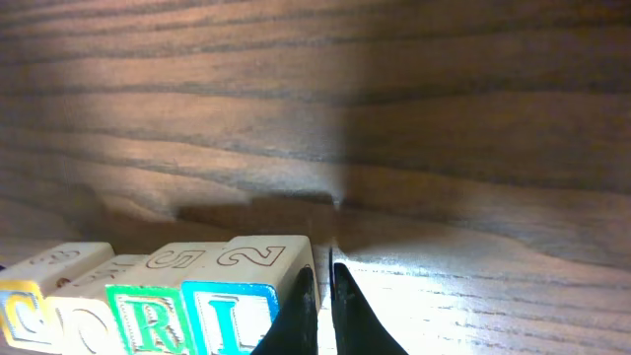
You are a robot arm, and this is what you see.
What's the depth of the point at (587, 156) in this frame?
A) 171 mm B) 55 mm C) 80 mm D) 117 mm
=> C
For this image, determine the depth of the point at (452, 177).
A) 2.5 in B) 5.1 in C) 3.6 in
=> C
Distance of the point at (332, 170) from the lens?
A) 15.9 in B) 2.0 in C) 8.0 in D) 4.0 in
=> D
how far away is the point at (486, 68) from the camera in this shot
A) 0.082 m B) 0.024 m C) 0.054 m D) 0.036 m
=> A
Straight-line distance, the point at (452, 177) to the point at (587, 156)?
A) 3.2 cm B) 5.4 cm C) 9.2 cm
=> A
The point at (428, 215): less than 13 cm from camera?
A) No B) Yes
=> B
